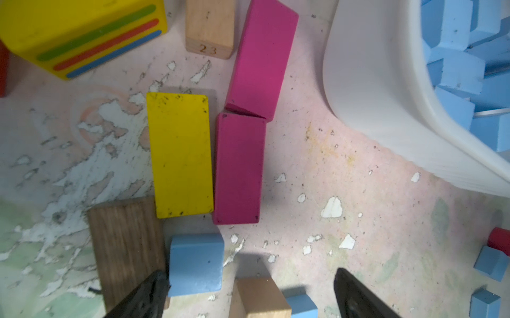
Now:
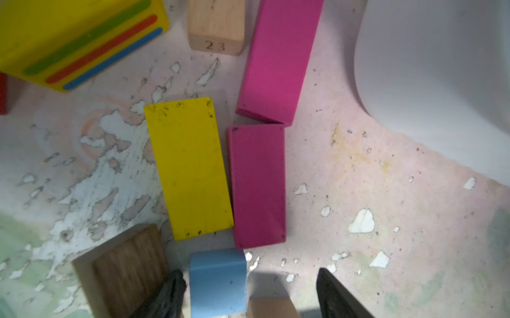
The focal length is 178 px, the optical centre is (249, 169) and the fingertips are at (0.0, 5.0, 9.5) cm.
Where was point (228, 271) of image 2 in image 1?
[206, 251]
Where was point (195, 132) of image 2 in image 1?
[190, 121]
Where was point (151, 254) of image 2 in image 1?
[141, 227]
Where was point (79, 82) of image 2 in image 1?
[81, 72]
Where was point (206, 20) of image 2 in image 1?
[201, 27]
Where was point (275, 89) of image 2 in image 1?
[259, 88]
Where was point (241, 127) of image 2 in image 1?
[229, 115]
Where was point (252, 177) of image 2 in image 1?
[237, 163]
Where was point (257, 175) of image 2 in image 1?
[242, 161]
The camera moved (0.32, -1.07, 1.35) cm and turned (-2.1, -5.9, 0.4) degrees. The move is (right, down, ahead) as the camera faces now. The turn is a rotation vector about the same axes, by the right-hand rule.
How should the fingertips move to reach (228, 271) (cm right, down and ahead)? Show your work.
Match in image 1: (206, 251)
Lens distortion: small
Without the rotation = (206, 251) rotated by (2.1, 5.9, -0.4) degrees = (226, 242)
Parallax in y = 242 - 271 = -29 px
Pixels from centre = 242 - 169 = 73 px
Depth = (focal length * move down - pixels from centre * move ahead) / parallax = (178 * (-1.07) - 73 * 1.35) / (-29) = (-190.46 - 98.55) / (-29) = -289.01 / (-29) = 10.0 cm
Right of the camera ≈ -1.1 cm
Down from the camera ≈ 5.3 cm
From the fingertips = (right, down, depth) - fingertips = (-1.1, 5.3, 10.0) - (0.0, 5.0, 9.5) = (-1.1, 0.3, 0.5) cm
Between the fingers? yes
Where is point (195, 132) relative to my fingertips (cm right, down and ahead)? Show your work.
Match in image 1: (190, 121)
Lens distortion: small, but non-square pixels can throw off triangulation
Depth by eye ≈ 8.2 cm
Right of the camera = (x - centre x) * depth / focal length = (195 - 249) * 8.2 / 178 = -2.5 cm
Down from the camera = (y - centre y) * depth / focal length = (132 - 169) * 8.2 / 178 = -1.7 cm
From the fingertips = (right, down, depth) - fingertips = (-2.5, -1.7, 8.2) - (0.0, 5.0, 9.5) = (-2.5, -6.7, -1.3) cm
Between the fingers? no
